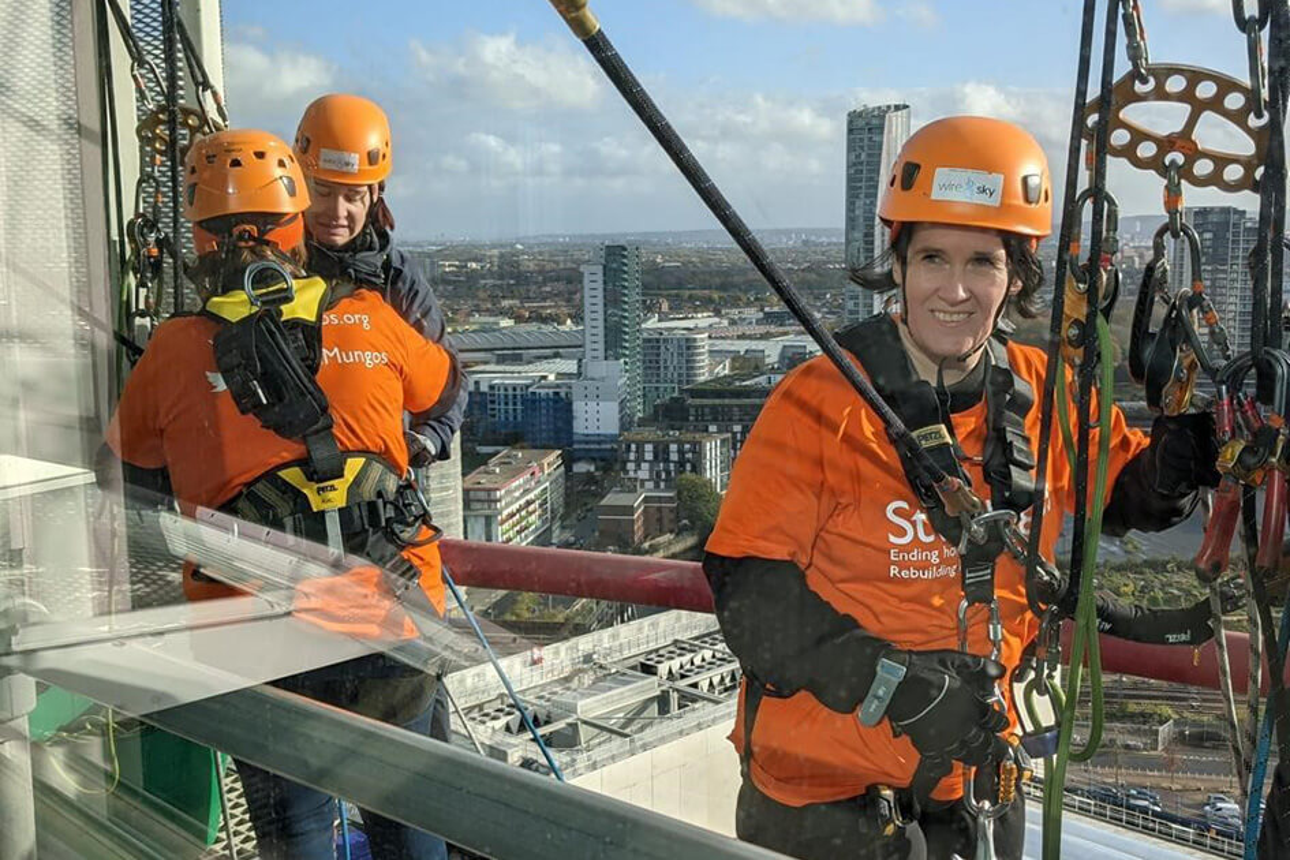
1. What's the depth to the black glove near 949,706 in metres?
Approximately 2.41 m
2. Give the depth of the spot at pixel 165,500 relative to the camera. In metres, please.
Approximately 2.77 m
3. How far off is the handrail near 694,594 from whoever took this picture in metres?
Approximately 3.46 m
